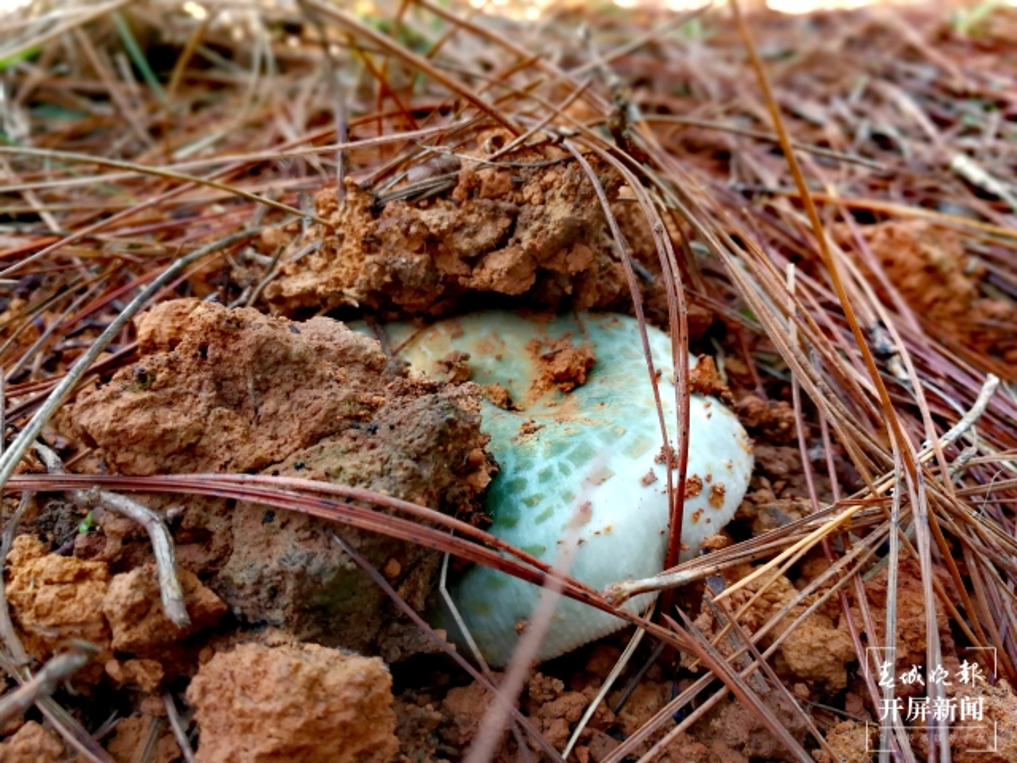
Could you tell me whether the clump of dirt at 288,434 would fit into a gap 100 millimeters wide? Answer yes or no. yes
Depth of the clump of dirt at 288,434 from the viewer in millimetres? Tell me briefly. About 197 millimeters.
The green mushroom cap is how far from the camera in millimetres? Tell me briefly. The green mushroom cap sits about 206 millimeters away.
